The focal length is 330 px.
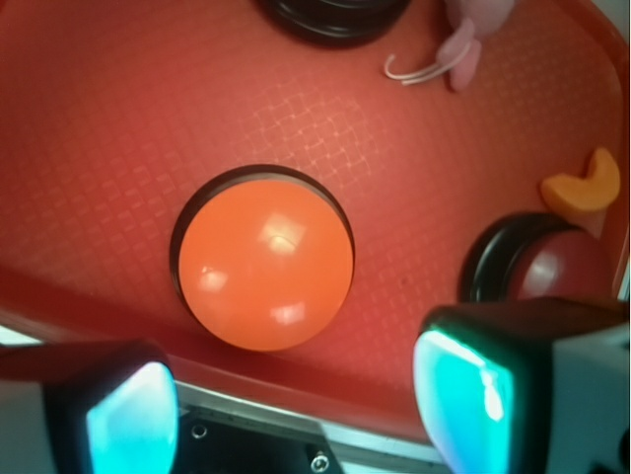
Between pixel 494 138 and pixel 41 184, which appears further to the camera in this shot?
pixel 494 138

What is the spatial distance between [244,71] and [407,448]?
21.2 centimetres

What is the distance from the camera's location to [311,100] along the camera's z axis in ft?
0.53

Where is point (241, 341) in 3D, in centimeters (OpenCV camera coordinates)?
(-2.4, 4.1, 13.3)

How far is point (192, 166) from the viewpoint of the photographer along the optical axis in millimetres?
155

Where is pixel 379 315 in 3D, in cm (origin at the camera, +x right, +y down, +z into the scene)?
(4.3, 4.0, 17.5)

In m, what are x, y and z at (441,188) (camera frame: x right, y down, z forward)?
(0.077, -0.029, 0.175)

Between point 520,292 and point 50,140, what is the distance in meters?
0.24

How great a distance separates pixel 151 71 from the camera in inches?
5.83

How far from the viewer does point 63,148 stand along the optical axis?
0.14 m

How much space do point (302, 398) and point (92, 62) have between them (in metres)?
0.19

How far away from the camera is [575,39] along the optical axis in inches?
7.19

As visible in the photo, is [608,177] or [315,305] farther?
[608,177]

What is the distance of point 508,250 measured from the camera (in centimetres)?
16.1

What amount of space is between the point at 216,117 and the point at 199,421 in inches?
5.60

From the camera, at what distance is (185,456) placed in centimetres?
14.2

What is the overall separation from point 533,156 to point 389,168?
9.2cm

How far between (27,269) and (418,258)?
0.20m

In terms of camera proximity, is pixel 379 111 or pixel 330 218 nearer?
pixel 330 218

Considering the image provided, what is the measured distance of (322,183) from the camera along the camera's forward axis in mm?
165

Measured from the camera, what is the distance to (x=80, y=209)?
5.85 inches
